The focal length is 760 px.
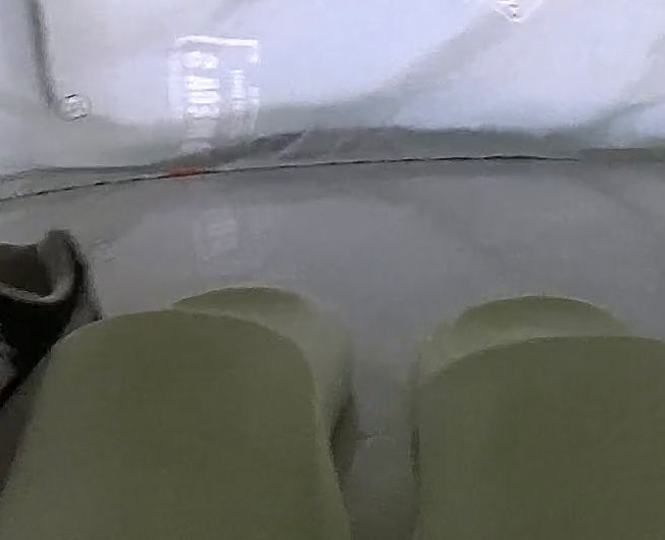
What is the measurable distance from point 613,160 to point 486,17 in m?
0.171

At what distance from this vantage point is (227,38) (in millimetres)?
698

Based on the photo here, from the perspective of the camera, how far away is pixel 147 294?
49.3cm

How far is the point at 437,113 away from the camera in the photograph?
2.285 feet

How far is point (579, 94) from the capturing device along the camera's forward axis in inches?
25.93

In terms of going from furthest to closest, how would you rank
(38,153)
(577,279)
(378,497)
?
1. (38,153)
2. (577,279)
3. (378,497)

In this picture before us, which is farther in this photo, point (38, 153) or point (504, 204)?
point (38, 153)

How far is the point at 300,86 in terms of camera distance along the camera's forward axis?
0.709 metres

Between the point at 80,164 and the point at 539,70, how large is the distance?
46.8 cm

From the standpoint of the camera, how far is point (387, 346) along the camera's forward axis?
389 millimetres

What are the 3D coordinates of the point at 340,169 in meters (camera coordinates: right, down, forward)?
(0.006, -0.092, 0.694)

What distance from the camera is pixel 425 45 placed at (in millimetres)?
670

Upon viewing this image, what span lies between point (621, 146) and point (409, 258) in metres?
0.299

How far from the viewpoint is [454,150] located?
69.8cm

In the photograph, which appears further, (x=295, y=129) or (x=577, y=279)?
(x=295, y=129)

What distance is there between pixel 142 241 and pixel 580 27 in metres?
0.417

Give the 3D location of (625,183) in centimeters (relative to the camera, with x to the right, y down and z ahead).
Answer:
(23.8, -8.0, 59.5)

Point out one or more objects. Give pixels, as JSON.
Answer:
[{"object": "green slides", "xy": [553, 498]}]
